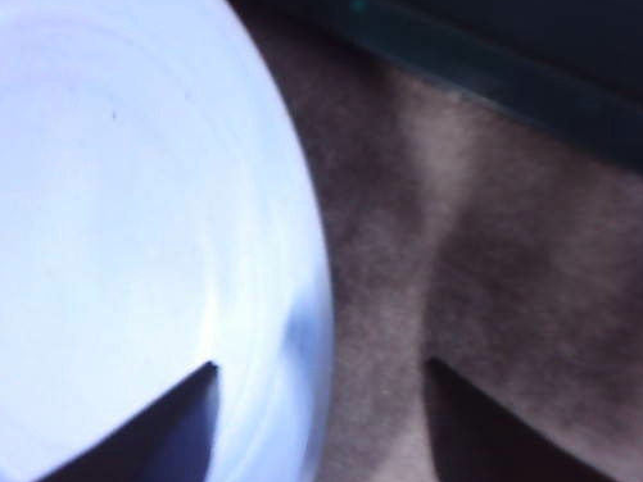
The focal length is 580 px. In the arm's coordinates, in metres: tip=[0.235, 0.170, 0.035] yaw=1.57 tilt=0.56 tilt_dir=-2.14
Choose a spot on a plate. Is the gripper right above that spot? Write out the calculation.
Plate: at (112, 231)
Going straight down, the gripper lands at: (345, 364)
Error right in the picture ≈ -0.056 m
Error up in the picture ≈ 0.029 m
Picture right, in the arm's axes = (cos(yaw), sin(yaw)) = (cos(1.57), sin(1.57)) = (0.001, 1.000)
Picture up, in the arm's axes = (-sin(yaw), cos(yaw)) = (-1.000, 0.001)
Move = error right · picture right + error up · picture up = -0.056 · (0.001, 1.000) + 0.029 · (-1.000, 0.001) = (-0.029, -0.056) m
New position = tip + move = (0.235, 0.170) + (-0.029, -0.056) = (0.206, 0.114) m
Length of the move = √((-0.029)² + (-0.056)²) = 0.063 m
Lined up (within 0.02 m)? 0.063 ≥ 0.02, so no
